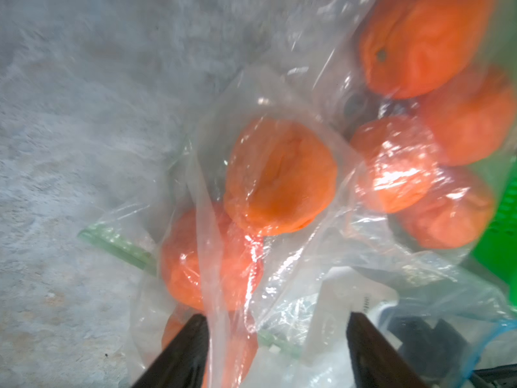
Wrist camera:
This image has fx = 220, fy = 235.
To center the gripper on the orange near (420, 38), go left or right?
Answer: Right.
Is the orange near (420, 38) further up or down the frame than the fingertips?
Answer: Up.
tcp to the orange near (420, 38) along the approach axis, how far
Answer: 91 millimetres.
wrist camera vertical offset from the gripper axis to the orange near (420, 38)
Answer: 109 millimetres up.
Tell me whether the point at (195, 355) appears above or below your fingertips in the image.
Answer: Below.
